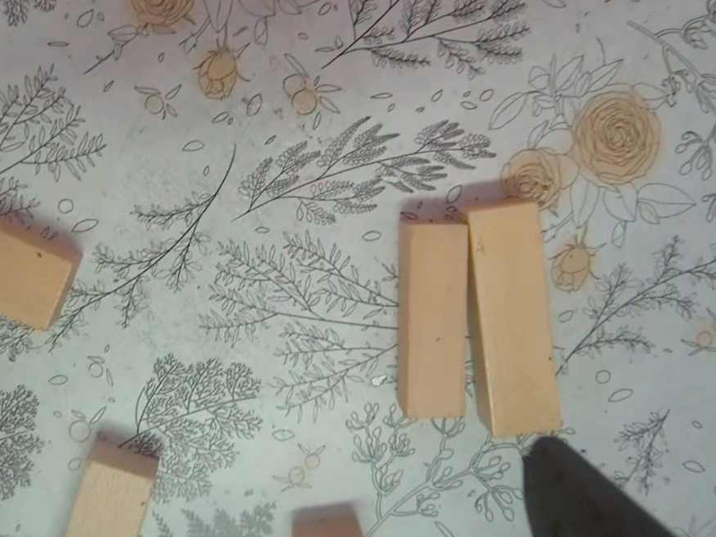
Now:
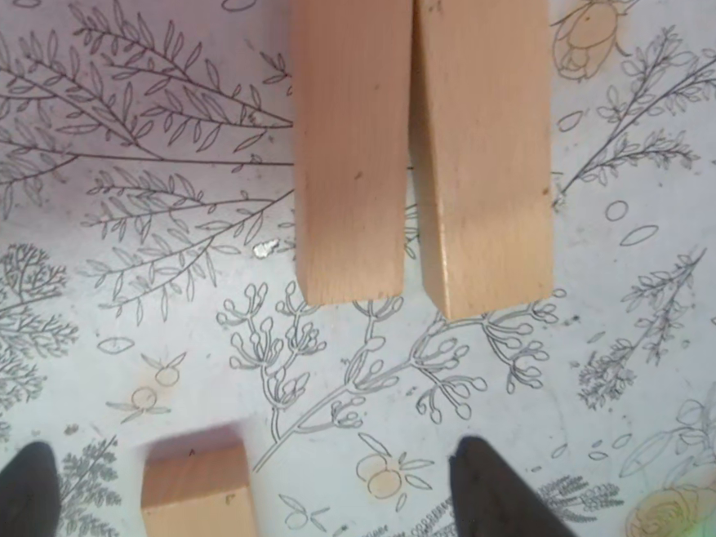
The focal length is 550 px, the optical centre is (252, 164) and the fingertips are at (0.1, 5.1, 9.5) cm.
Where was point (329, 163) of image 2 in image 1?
[420, 329]
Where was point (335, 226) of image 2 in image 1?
[422, 367]
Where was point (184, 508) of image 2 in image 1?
out of view
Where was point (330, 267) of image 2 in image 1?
[419, 393]
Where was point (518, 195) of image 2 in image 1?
[534, 358]
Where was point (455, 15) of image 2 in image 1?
[492, 252]
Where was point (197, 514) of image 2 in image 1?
out of view
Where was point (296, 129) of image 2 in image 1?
[400, 307]
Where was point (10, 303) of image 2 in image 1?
[226, 399]
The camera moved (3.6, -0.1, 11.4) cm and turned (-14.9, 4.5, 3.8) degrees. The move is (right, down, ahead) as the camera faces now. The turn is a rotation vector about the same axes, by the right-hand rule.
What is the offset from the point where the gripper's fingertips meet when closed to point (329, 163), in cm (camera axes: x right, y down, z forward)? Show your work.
Match in image 1: (420, 329)
Lens distortion: small
Corrected for the turn = (420, 329) rotated by (14.9, -4.5, -3.8) degrees = (373, 170)
Disparity in x = 373 − 329 = 44 px
Pixels from centre = 373 − 252 = 121 px
Depth = (focal length × move right − pixels from centre × move ahead) / disparity = (550 × 3.6 − 121 × 11.4) / 44 = (1980 − 1379.4) / 44 = 600.6 / 44 = 13.7 cm
Right of the camera = (x − centre x) × depth / focal length = (329 − 252) × 13.7 / 550 = 1.9 cm
Down from the camera = (y − centre y) × depth / focal length = (163 − 164) × 13.7 / 550 = 0.0 cm
Offset = (right, down, depth) − fingertips = (1.9, 0.0, 13.7) − (0.1, 5.1, 9.5) = (1.8, -5.1, 4.2) cm
Between the fingers? no
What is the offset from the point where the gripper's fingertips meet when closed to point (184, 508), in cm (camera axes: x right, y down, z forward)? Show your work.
Match in image 1: out of view, so can't triangulate
Estimated depth ≈ 15.1 cm
Right of the camera ≈ -1.9 cm
Down from the camera ≈ 8.8 cm
Offset = (right, down, depth) − fingertips = (-1.9, 8.8, 15.1) − (0.1, 5.1, 9.5) = (-2.0, 3.7, 5.6) cm
Between the fingers? no
